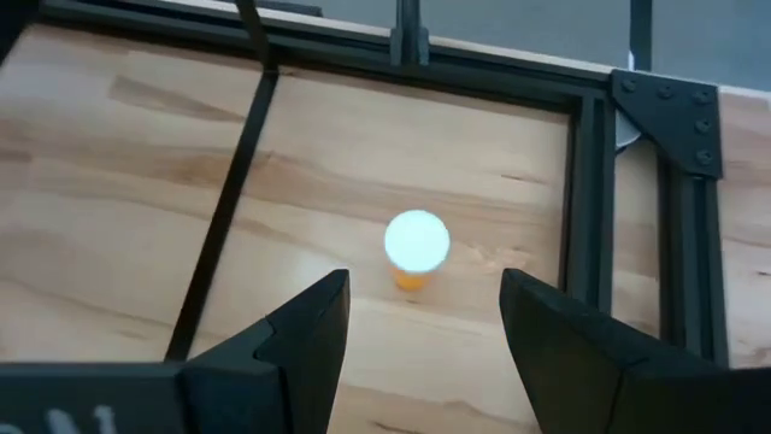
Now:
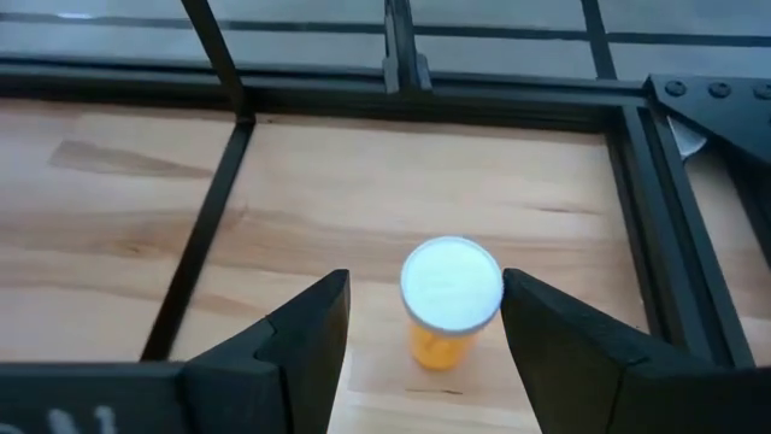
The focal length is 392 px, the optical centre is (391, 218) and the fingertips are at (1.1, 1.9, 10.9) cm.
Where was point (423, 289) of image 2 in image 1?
[398, 244]
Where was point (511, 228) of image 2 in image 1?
[478, 189]
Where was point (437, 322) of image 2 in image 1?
[406, 266]
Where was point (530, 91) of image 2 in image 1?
[512, 72]
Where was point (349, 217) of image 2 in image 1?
[355, 167]
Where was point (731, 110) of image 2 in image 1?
[668, 112]
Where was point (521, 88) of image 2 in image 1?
[505, 69]
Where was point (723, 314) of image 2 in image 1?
[603, 269]
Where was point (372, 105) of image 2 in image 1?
[378, 69]
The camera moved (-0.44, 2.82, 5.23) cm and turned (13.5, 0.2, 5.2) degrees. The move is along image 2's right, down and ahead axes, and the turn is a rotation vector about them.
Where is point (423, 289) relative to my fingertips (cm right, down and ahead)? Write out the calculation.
Match in image 1: (398, 244)
Lens distortion: small
With the camera's turn undone = (398, 244) rotated by (-13.5, -0.2, -5.2) degrees = (404, 339)
Disparity in y = 339 - 289 = 50 px
Pixels from centre = 339 - 218 = 121 px
Depth = (focal length * move down - pixels from centre * move ahead) / disparity = (392 * 2.82 - 121 * 5.23) / 50 = (1105.44 - 632.83) / 50 = 472.61 / 50 = 9.5 cm
Right of the camera = (x - centre x) * depth / focal length = (423 - 391) * 9.5 / 392 = 0.8 cm
Down from the camera = (y - centre y) * depth / focal length = (289 - 218) * 9.5 / 392 = 1.7 cm
From the fingertips = (right, down, depth) - fingertips = (0.8, 1.7, 9.5) - (1.1, 1.9, 10.9) = (-0.3, -0.2, -1.4) cm
Between the fingers? yes
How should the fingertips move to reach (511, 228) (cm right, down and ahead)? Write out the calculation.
Match in image 1: (478, 189)
Lens distortion: small
With the camera's turn undone = (478, 189) rotated by (-13.5, -0.2, -5.2) degrees = (478, 274)
Disparity in y = 274 - 228 = 46 px
Pixels from centre = 274 - 218 = 56 px
Depth = (focal length * move down - pixels from centre * move ahead) / disparity = (392 * 2.82 - 56 * 5.23) / 46 = (1105.44 - 292.88) / 46 = 812.56 / 46 = 17.7 cm
Right of the camera = (x - centre x) * depth / focal length = (511 - 391) * 17.7 / 392 = 5.4 cm
Down from the camera = (y - centre y) * depth / focal length = (228 - 218) * 17.7 / 392 = 0.5 cm
From the fingertips = (right, down, depth) - fingertips = (5.4, 0.5, 17.7) - (1.1, 1.9, 10.9) = (4.3, -1.4, 6.8) cm
Between the fingers? no
